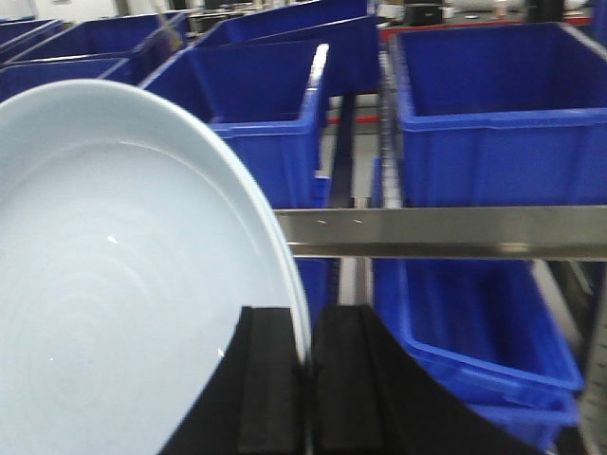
measured depth of the spot at (x=518, y=101) = 1043 mm
measured distance the pale bluish-white plate at (x=123, y=265) to the spot at (x=518, y=101) = 1068 mm
farther of the spot at (x=582, y=243) and the pale bluish-white plate at (x=123, y=265) = the spot at (x=582, y=243)
camera-to-spot at (x=167, y=315) distance = 151 mm
the spot at (x=542, y=34) distance from lens = 1005 mm
straight-line distance the spot at (x=174, y=83) to the spot at (x=342, y=55) = 440 mm
estimated depth of the spot at (x=342, y=55) = 1225 mm
camera-to-spot at (x=174, y=83) distance = 1071 mm
